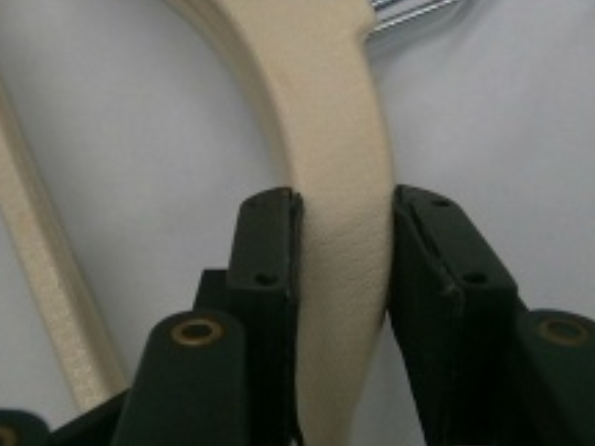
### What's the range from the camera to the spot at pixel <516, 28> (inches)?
Close to 5.1 inches.

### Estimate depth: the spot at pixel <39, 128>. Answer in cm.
12.4 centimetres or so.

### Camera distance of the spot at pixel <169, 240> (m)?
Depth: 0.120 metres.

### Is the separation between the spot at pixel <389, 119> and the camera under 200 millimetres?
Yes

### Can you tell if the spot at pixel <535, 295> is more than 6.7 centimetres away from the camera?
Yes

